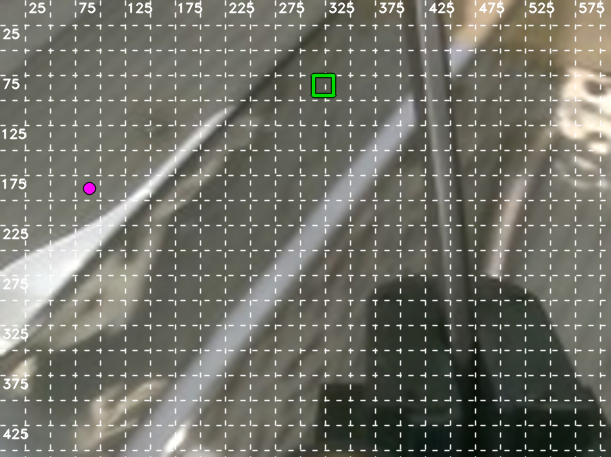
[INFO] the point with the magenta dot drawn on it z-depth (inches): 12.2
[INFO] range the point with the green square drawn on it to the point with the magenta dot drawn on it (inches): 4.1
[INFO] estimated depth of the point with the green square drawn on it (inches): 10.3
